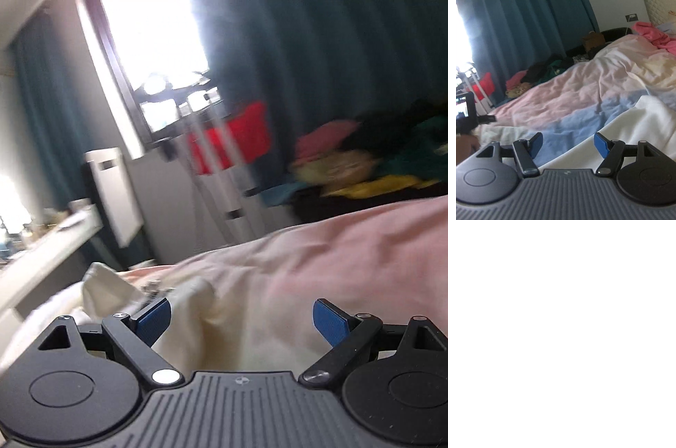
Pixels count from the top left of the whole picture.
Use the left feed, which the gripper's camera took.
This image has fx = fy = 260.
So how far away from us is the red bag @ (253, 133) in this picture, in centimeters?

94.9 cm

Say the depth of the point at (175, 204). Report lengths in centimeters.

166.6 cm

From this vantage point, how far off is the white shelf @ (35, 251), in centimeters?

107.8 cm

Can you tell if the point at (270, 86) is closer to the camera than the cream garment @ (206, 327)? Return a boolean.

False

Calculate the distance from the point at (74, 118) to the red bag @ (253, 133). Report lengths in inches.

56.5 in

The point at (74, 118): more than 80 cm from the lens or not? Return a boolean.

True

